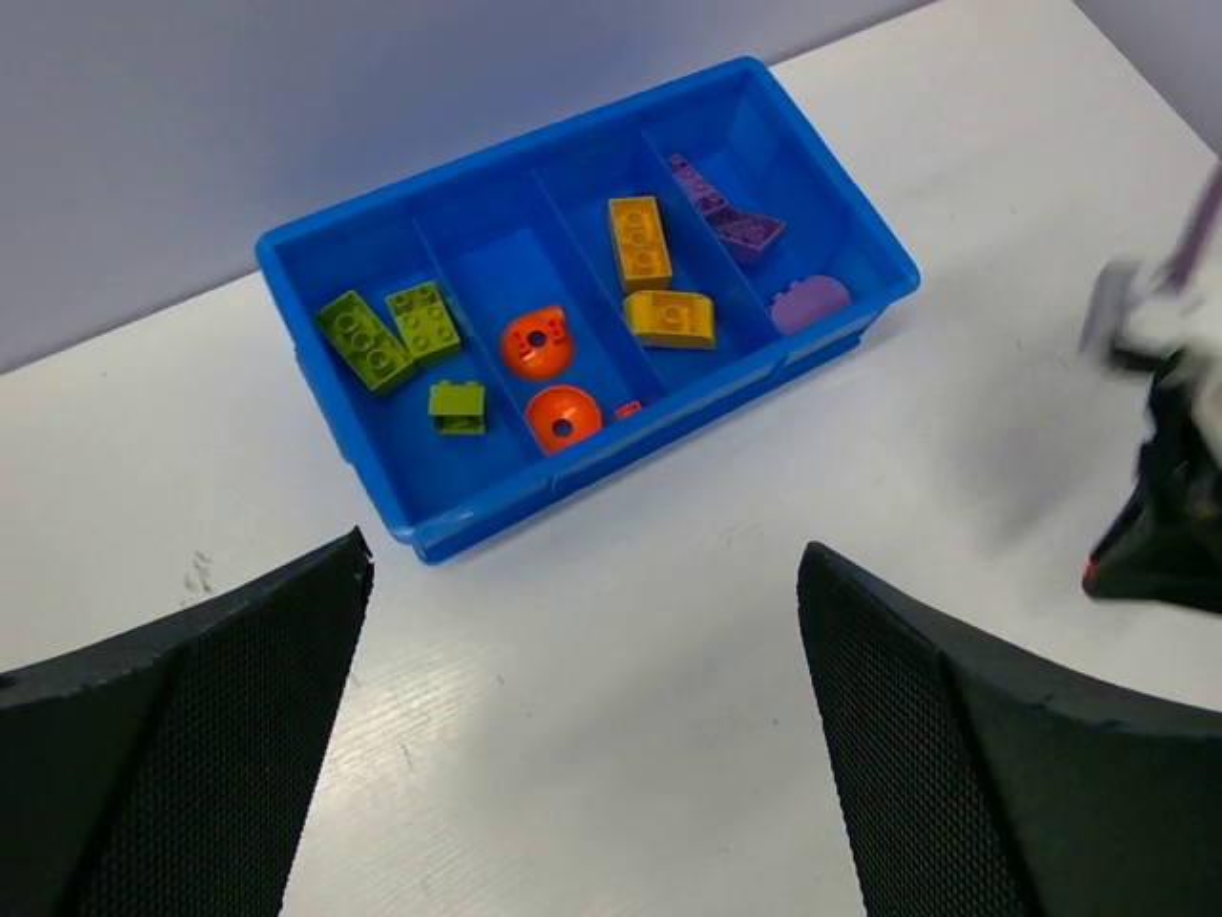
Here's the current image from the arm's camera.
Which side edge of the frame is the olive-green plastic brick @ 354,329 closest to: right or left?
left
If the yellow brick @ 642,256 rolls and bumps the olive-green plastic brick @ 354,329, does the olive-green plastic brick @ 354,329 get pushed left or right as the camera sees it?
left
